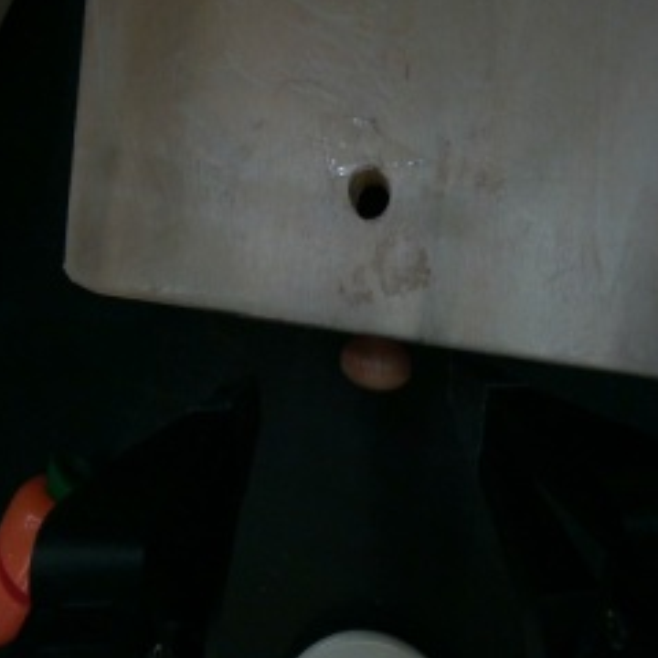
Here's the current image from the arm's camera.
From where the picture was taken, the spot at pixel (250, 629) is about 19.8cm away.
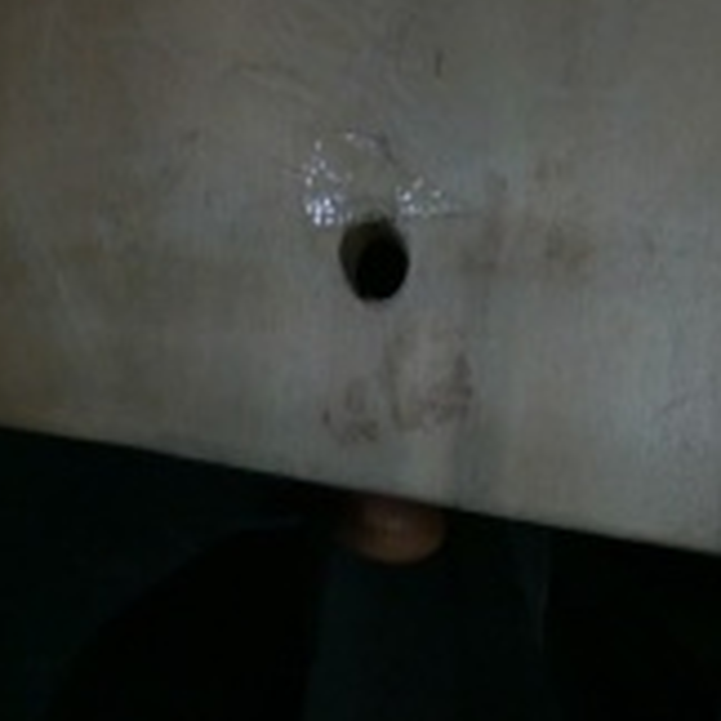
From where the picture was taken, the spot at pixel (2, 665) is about 19.9cm away.
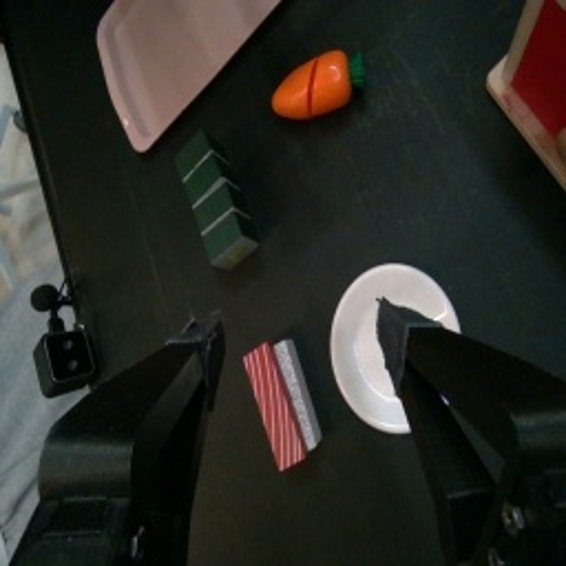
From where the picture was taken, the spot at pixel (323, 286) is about 30.1cm away.
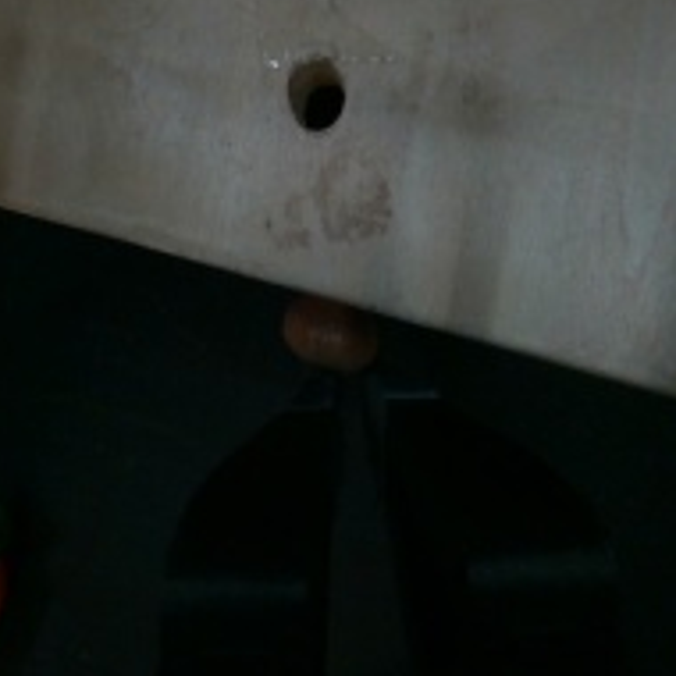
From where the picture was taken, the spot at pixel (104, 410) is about 20.0cm away.
